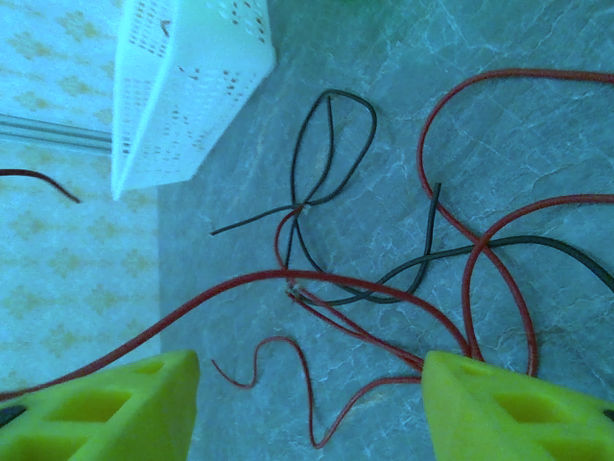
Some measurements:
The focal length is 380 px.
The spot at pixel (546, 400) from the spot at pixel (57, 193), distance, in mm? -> 869 millimetres
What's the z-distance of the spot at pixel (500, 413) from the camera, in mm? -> 63 millimetres
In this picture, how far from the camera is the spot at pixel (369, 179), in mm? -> 243 millimetres
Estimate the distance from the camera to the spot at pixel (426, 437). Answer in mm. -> 195 millimetres
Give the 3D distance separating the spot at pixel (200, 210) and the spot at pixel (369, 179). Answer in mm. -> 348 millimetres
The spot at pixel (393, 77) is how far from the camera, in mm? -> 229 millimetres
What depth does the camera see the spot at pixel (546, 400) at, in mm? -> 69 millimetres
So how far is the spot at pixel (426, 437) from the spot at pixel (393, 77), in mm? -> 205 millimetres
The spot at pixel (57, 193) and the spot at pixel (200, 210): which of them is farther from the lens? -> the spot at pixel (57, 193)
